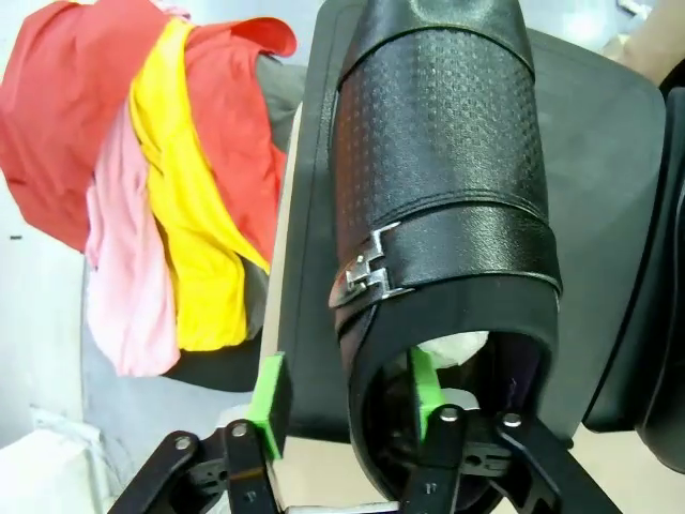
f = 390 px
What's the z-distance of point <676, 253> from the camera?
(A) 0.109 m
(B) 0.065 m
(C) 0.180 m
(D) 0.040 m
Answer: (C) 0.180 m
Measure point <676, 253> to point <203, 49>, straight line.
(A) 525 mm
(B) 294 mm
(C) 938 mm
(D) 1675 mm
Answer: (A) 525 mm
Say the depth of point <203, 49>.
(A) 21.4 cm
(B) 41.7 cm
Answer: (B) 41.7 cm
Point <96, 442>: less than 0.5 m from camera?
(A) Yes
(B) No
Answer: (B) No
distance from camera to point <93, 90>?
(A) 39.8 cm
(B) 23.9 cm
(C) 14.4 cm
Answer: (A) 39.8 cm
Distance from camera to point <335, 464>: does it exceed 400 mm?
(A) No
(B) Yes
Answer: (A) No
